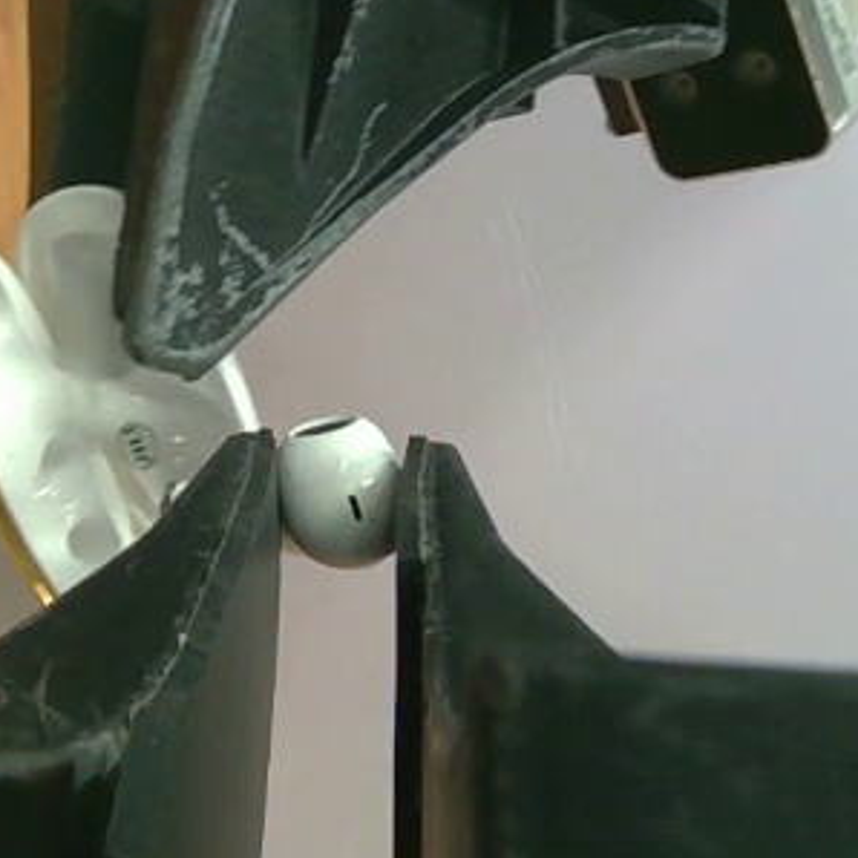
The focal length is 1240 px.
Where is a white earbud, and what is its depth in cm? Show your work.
Location: (335, 450)
Edges: (339, 418), (339, 565)
Apparent size = 565 − 418 = 147 px
Actual size ≈ 1.7 cm
Distance = focal length × actual size ÷ apparent size = 1240 × 1.7 ÷ 147 = 14.3 cm
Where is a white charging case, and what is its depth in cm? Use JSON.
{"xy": [4, 447], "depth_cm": 15.1}
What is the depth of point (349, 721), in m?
0.66
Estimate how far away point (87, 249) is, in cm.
16.3
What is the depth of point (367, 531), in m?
0.14
